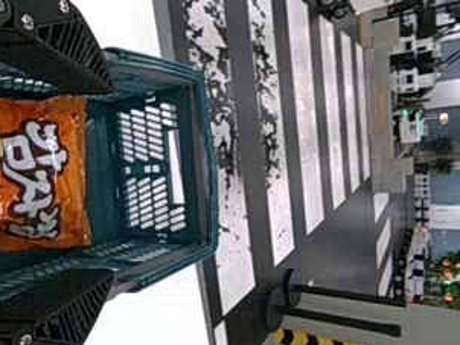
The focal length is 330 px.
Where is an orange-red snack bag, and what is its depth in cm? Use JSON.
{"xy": [22, 185], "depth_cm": 27.0}
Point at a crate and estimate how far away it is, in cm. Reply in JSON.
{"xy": [153, 209], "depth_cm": 41.8}
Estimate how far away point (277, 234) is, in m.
2.646
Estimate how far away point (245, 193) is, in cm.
222.5
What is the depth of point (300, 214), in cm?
305.5
